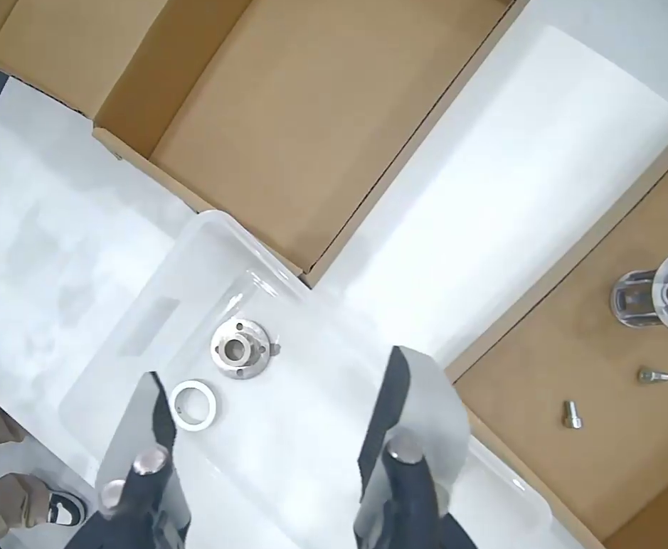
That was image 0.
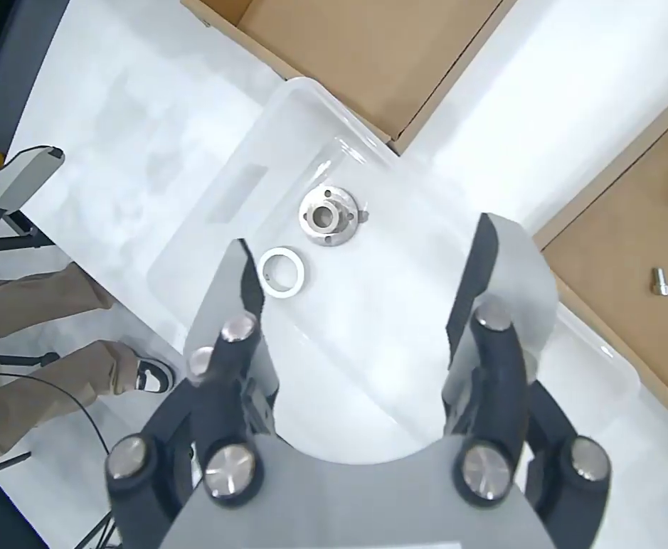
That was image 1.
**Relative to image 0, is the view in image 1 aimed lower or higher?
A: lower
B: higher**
A

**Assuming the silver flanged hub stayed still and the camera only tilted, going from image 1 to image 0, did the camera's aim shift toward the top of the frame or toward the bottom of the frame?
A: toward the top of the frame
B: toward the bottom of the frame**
A

